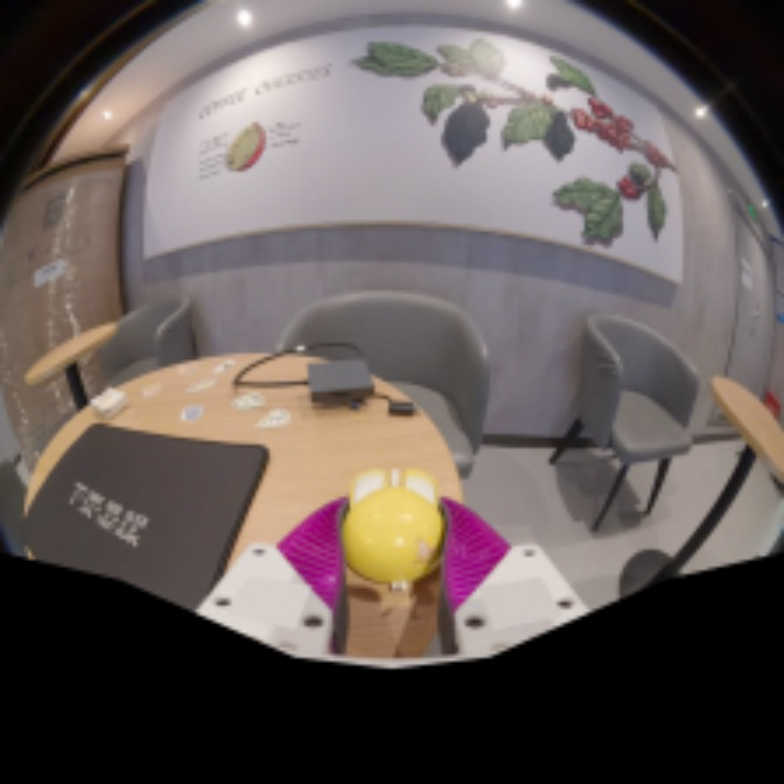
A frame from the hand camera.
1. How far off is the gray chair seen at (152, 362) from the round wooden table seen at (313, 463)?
about 1.685 metres
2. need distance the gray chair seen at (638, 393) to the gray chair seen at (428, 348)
about 1.166 metres
